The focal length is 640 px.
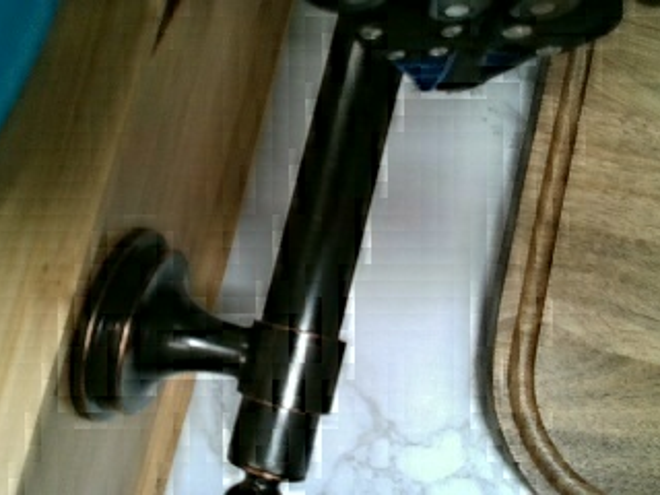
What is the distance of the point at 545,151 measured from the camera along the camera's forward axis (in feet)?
0.787

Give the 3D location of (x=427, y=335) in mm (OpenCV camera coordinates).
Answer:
(37, 33, 243)

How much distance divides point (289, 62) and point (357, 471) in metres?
0.160

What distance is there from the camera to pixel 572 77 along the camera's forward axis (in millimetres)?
242

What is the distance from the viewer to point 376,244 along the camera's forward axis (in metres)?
0.248

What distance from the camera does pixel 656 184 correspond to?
9.31 inches

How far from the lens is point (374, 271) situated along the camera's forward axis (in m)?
0.247

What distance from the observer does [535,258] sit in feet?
0.767

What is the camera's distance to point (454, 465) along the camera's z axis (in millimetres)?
237

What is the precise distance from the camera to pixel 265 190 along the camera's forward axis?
0.816ft

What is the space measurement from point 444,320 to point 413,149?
6.8cm

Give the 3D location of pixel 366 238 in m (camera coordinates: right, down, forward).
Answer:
(0.014, -0.004, 0.248)

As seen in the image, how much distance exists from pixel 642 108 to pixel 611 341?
87mm

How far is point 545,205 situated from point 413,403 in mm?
88
